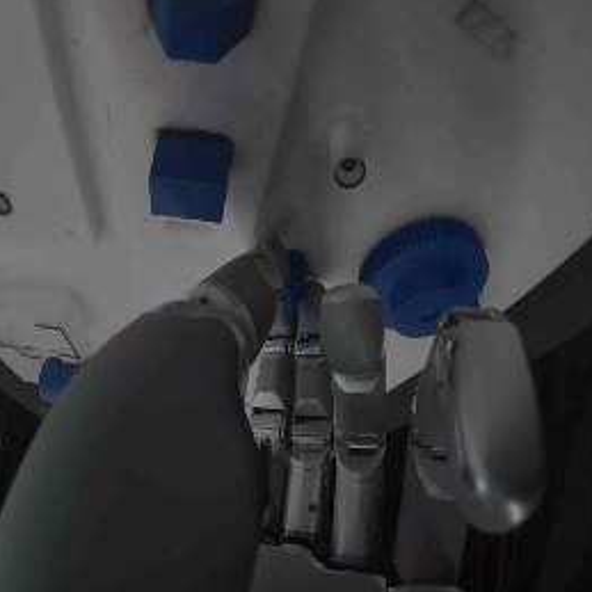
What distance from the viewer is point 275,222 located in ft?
0.394

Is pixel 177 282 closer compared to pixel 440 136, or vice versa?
pixel 440 136

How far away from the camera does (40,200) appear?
8.6cm

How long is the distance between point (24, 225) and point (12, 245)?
2.4cm

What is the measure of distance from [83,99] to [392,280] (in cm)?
12.4

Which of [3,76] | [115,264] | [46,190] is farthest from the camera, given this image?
[115,264]

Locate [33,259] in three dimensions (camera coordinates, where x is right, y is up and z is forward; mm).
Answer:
(-128, 20, 117)

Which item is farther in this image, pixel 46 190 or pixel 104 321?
pixel 104 321

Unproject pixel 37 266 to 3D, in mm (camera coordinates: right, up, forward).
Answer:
(-130, 18, 122)

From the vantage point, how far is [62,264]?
0.405ft

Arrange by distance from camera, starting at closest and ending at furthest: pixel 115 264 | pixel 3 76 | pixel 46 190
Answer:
1. pixel 3 76
2. pixel 46 190
3. pixel 115 264

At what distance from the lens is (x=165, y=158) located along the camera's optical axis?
0.246ft

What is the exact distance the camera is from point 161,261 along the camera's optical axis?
0.391 feet

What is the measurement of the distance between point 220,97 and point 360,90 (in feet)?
0.125

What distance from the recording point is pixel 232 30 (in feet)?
0.176

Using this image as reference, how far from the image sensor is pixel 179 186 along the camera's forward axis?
0.245 ft

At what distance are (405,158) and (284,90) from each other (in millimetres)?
45

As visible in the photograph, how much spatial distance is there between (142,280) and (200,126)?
0.082 m

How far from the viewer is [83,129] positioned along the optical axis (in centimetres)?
7.8

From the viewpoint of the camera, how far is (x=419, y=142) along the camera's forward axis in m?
0.094

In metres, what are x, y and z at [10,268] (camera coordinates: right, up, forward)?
(-0.150, 0.019, 0.119)

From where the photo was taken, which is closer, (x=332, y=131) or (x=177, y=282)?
(x=332, y=131)
